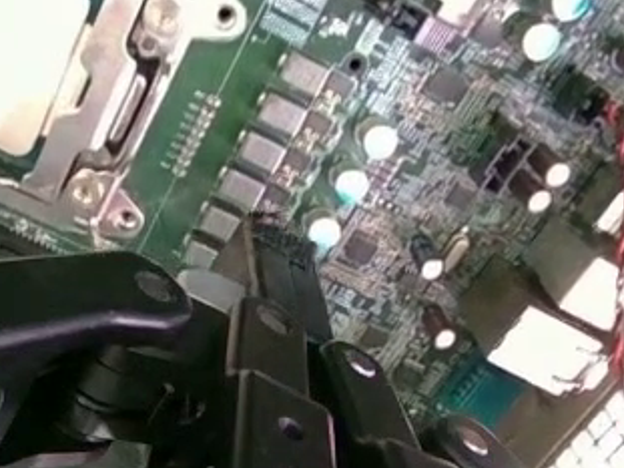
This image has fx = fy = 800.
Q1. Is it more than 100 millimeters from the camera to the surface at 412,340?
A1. Yes.

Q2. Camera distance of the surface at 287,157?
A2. Around 19.9 centimeters.

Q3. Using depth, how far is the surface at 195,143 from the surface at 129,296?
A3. Around 9.3 centimeters.

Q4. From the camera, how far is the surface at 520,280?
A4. Around 20.5 centimeters.

